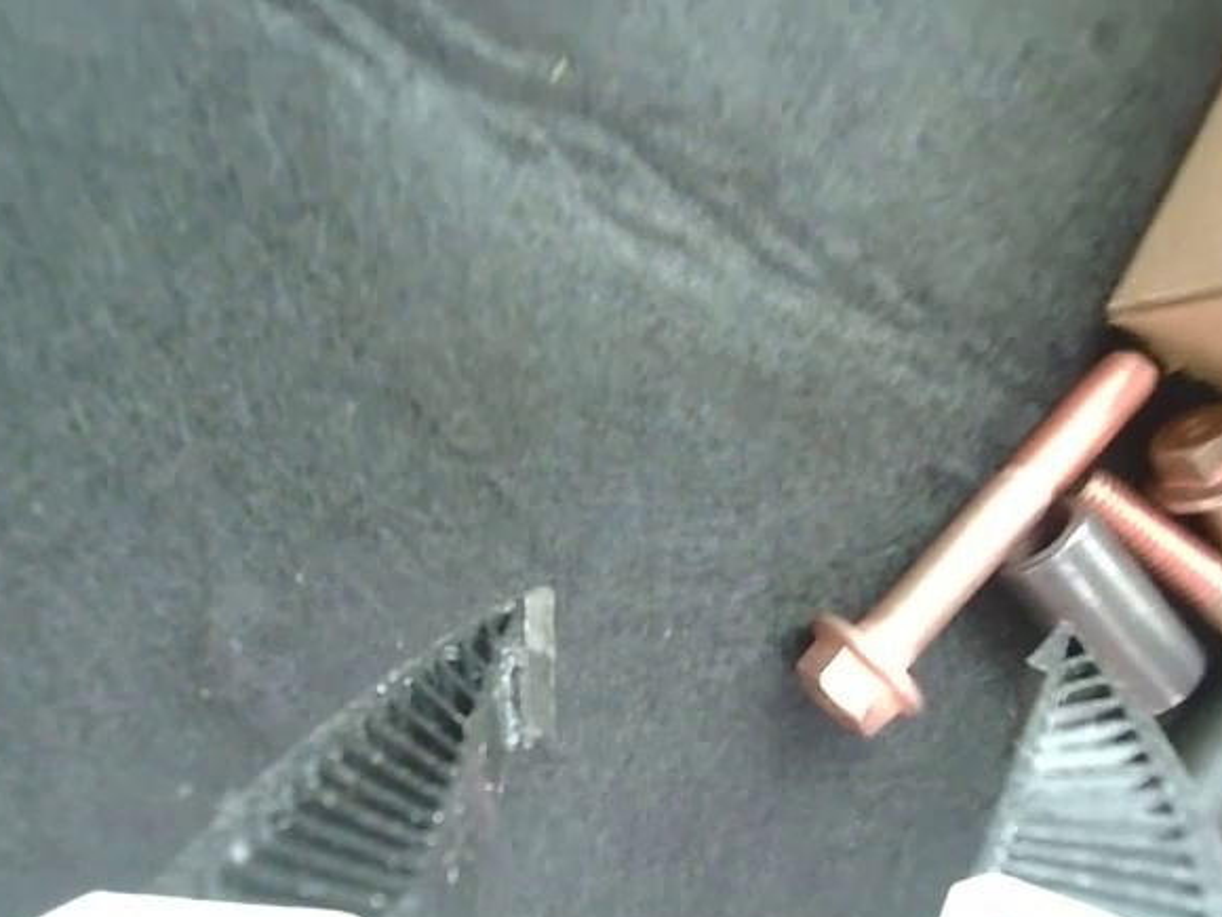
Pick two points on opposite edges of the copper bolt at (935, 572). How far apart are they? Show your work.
True span: about 6.0 cm
Edge pixels: (832, 713), (1062, 401)
Span in pixels = sqrt((1062 - 832)^2 + (713 - 401)^2) = 388 px
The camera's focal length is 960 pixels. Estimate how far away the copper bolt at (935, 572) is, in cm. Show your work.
Distance = focal length * true span / span in pixels = 960 * 6.0 / 388 = 14.8 cm
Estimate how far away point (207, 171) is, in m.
0.130
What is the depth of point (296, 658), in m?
0.133
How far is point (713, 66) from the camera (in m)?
0.140
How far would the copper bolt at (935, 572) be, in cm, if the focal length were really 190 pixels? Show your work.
Distance = focal length * true span / span in pixels = 190 * 6.0 / 388 = 2.9 cm
